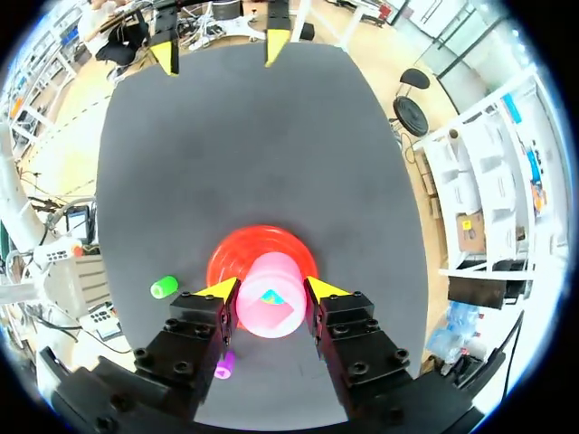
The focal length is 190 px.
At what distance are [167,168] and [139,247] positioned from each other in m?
0.150

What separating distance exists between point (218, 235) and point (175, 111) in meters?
0.269

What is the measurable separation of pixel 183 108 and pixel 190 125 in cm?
5.4

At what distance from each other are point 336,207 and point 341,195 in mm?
24

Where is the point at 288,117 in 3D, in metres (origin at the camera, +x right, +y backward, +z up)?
(0.018, -0.336, 0.181)

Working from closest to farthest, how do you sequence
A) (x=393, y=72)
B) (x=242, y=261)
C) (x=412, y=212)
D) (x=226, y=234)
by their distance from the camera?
1. (x=242, y=261)
2. (x=226, y=234)
3. (x=412, y=212)
4. (x=393, y=72)

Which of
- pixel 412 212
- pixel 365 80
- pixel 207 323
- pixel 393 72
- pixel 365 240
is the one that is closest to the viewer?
pixel 207 323

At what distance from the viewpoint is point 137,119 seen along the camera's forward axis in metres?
0.297

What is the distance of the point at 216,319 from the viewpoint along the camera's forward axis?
65mm

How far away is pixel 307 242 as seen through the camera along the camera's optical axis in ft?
1.001

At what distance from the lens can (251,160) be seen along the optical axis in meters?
0.314

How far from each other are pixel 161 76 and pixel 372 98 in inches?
20.94

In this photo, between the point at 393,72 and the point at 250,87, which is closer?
the point at 250,87

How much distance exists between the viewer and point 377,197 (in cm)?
33.3

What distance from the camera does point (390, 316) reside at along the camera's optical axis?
0.993ft

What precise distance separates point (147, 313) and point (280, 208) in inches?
12.39

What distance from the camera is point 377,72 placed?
4.466ft

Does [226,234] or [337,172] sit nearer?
[226,234]

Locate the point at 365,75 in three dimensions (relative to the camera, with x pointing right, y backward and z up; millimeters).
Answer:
(810, -1323, 1275)

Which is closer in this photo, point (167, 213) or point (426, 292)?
point (167, 213)

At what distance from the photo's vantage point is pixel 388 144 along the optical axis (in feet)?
1.175

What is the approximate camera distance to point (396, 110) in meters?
0.895

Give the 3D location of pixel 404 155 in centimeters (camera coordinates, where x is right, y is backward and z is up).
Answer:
(100.3, -123.5, 44.7)
